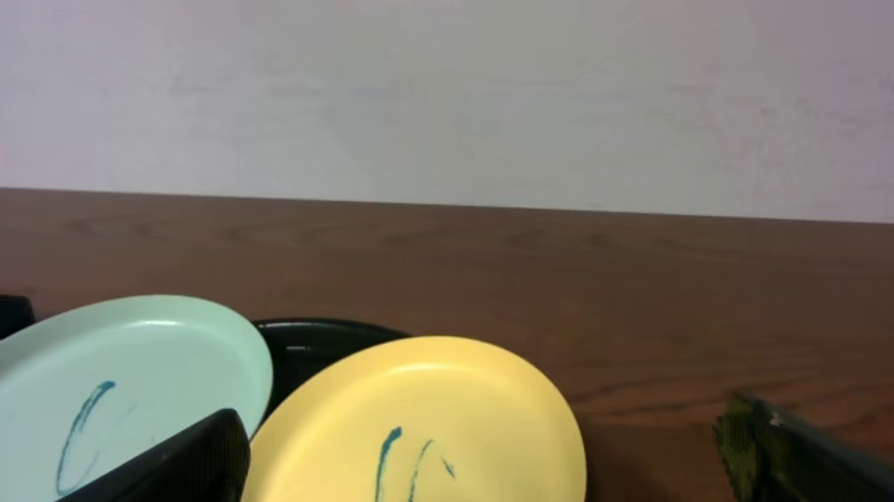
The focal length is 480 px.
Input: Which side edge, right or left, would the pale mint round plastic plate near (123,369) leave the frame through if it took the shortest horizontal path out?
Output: left
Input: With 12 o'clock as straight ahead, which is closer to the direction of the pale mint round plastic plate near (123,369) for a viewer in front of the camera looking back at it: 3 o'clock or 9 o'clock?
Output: 3 o'clock
